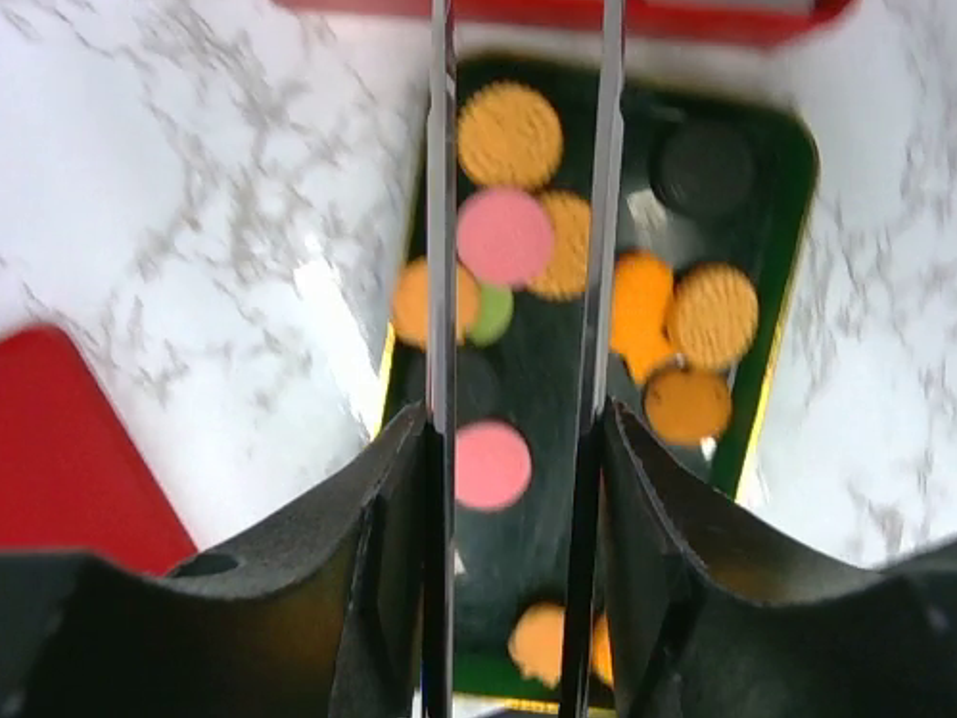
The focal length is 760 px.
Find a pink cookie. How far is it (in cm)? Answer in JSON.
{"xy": [505, 235], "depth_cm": 33.9}
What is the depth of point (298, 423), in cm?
37.3
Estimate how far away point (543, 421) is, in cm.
37.7
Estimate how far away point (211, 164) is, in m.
0.348
